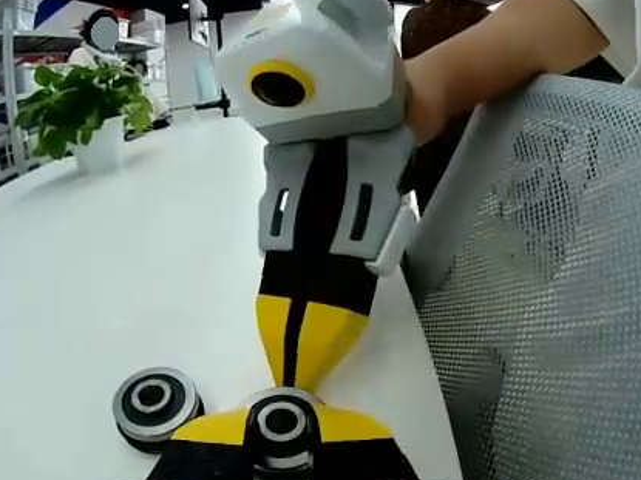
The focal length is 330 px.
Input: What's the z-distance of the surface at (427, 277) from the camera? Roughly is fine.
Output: 24 centimetres
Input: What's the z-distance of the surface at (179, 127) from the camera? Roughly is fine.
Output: 147 centimetres
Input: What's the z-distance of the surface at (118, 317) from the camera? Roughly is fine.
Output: 20 centimetres
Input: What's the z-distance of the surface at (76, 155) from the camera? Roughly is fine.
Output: 62 centimetres
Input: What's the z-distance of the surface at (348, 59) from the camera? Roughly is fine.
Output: 11 centimetres
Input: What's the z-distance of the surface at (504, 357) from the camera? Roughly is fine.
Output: 15 centimetres
